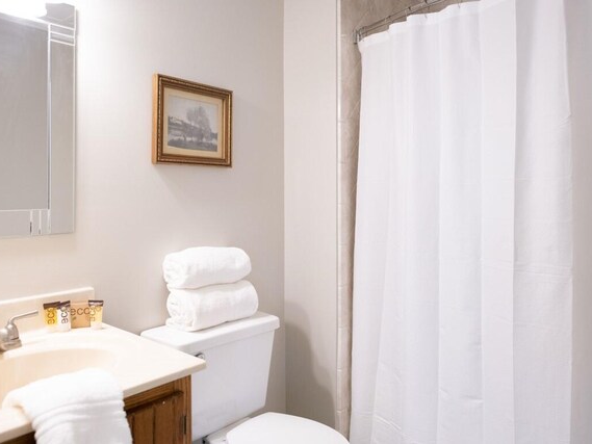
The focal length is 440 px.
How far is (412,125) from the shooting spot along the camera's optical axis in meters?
1.56

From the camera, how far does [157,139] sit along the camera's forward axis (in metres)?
1.49

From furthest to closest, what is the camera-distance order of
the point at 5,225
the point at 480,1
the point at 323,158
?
1. the point at 323,158
2. the point at 480,1
3. the point at 5,225

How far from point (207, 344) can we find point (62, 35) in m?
1.03

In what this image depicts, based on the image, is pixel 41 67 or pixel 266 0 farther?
pixel 266 0

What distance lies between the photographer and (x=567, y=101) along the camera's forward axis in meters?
1.22

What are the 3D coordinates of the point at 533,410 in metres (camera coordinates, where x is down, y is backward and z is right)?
(0.54, -1.27, 0.68)

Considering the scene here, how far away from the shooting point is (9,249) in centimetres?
119

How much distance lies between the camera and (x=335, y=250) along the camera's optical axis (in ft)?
6.01

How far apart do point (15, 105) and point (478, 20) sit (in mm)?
1426

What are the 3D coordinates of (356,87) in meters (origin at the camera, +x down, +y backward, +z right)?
(-0.57, -1.85, 0.25)

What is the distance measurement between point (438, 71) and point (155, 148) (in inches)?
40.0

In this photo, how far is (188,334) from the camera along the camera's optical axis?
1.42 meters

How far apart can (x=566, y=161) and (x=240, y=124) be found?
3.79ft

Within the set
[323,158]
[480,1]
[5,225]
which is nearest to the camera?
[5,225]

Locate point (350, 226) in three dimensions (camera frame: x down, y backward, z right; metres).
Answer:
(0.02, -1.84, 0.23)

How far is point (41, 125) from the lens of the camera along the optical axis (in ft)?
4.07

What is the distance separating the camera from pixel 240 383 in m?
1.53

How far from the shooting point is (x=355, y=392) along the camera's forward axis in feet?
5.87

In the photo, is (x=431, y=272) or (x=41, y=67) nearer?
(x=41, y=67)

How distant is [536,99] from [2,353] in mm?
1594

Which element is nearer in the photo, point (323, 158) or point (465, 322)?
point (465, 322)

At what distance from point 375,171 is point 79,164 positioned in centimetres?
105
